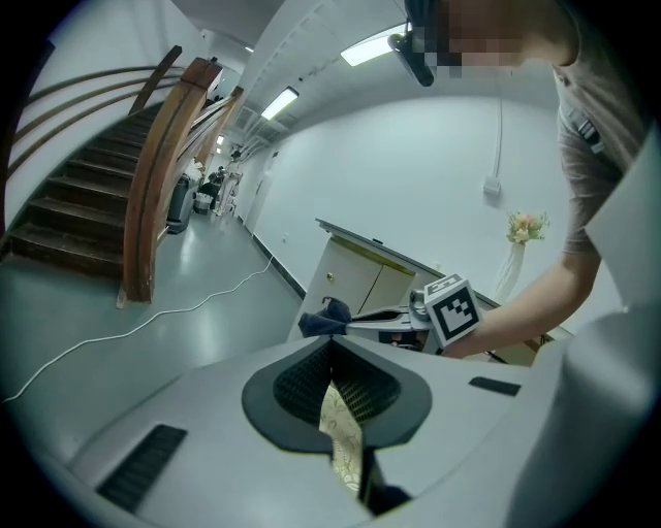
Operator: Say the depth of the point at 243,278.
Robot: 1.31 m.
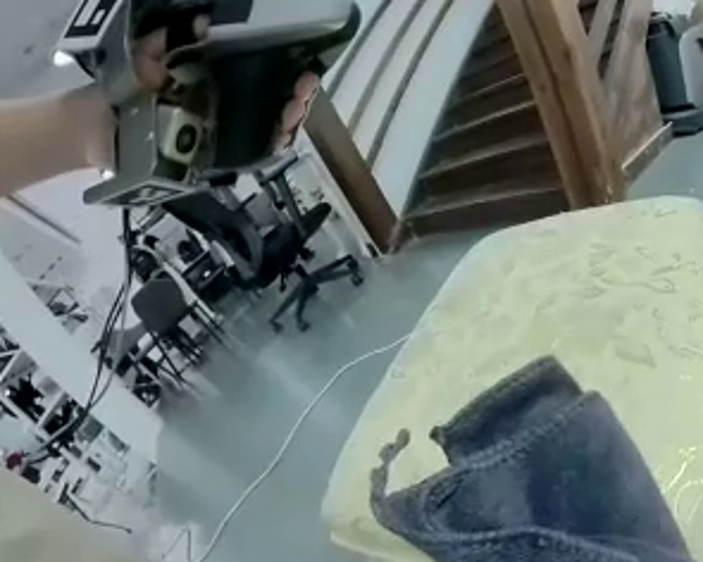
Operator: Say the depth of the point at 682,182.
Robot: 1.05 m.
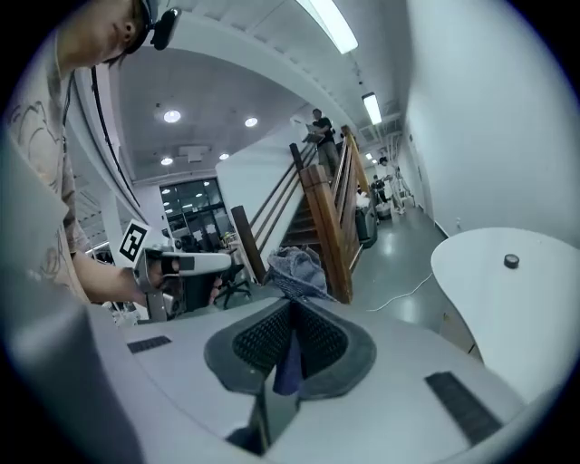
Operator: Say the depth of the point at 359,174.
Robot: 2.42 m.
